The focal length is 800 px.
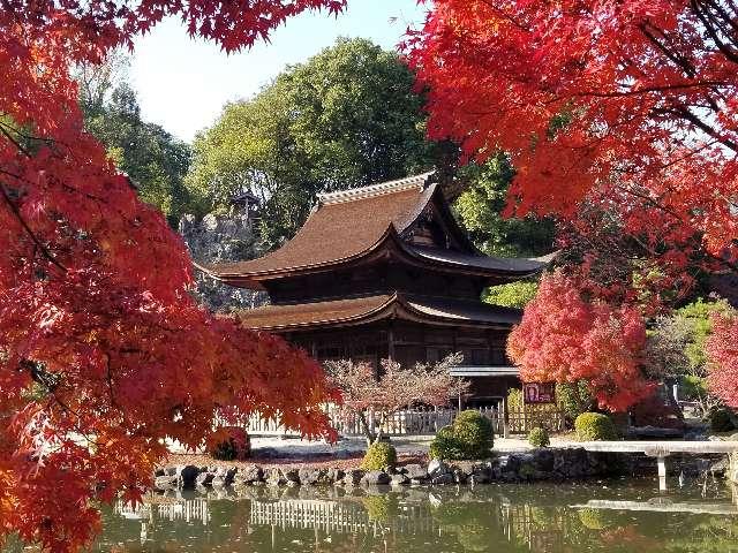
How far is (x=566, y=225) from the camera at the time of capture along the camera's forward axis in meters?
21.3

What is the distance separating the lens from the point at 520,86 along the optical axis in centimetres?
520

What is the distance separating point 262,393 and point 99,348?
96 centimetres

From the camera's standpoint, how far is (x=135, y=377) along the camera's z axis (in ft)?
14.5

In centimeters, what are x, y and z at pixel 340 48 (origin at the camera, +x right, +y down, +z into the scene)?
(-148, -1192, 4209)

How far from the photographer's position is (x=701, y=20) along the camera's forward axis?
5.32 meters

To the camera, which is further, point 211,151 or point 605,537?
point 211,151

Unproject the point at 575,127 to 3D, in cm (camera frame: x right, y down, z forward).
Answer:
(148, -107, 576)

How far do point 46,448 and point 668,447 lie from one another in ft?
44.8

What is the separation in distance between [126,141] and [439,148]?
1753cm

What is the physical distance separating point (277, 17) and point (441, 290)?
70.7 ft

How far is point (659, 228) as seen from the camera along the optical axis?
32.4 ft

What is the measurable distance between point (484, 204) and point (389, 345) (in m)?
15.0

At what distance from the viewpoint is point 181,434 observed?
15.9ft

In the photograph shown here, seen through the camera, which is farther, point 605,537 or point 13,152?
point 605,537

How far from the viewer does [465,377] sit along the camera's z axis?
75.9 ft

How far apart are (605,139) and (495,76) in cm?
113

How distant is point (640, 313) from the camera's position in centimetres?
1873

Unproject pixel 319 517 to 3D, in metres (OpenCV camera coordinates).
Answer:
(-0.71, 3.51, 11.70)

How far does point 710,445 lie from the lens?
15180 mm

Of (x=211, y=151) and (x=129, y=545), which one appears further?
(x=211, y=151)

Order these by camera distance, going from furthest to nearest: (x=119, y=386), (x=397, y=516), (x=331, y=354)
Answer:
(x=331, y=354)
(x=397, y=516)
(x=119, y=386)

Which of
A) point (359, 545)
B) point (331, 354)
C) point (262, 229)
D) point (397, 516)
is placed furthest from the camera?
point (262, 229)
